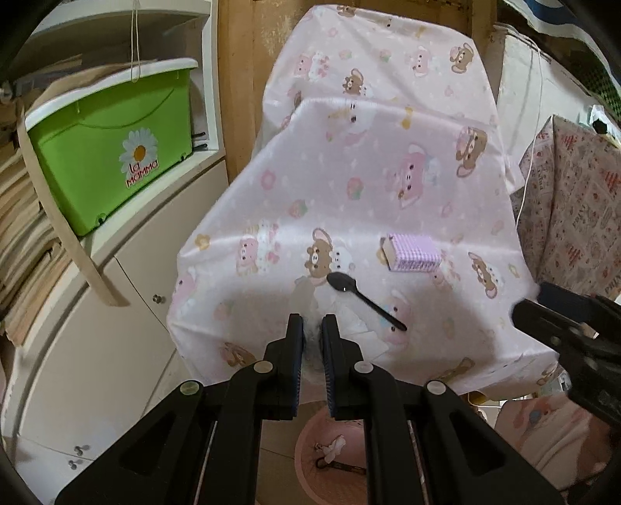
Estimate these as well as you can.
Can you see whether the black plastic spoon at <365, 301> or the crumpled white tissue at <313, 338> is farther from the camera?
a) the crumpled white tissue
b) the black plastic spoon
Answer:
b
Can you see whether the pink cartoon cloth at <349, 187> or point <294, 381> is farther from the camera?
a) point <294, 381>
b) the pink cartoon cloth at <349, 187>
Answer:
b
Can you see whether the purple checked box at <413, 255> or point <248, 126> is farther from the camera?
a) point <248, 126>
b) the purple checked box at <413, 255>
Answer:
a
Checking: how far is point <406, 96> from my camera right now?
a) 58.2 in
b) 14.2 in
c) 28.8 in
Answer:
b
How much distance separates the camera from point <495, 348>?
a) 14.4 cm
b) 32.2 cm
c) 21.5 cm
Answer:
c
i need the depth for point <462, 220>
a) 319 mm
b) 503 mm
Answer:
a
